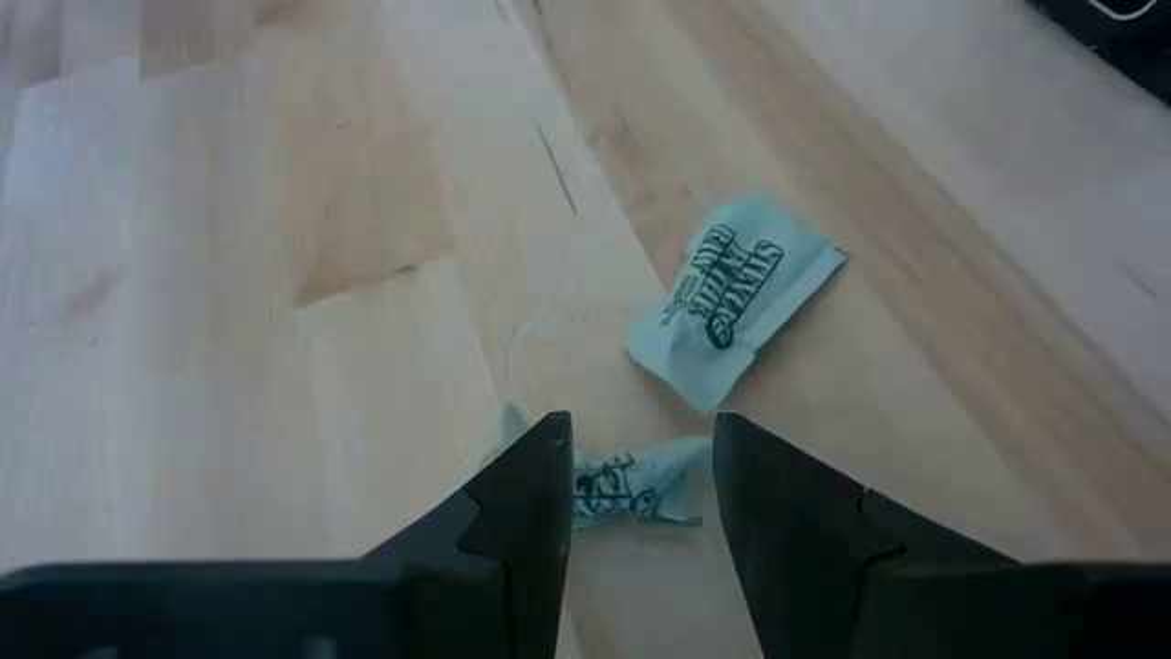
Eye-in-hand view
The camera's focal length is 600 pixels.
| gripper opening for the green-and-white Stevia packet @ (762, 262) | 2.4 cm |
| range to the green-and-white Stevia packet @ (762, 262) | 13.7 cm |
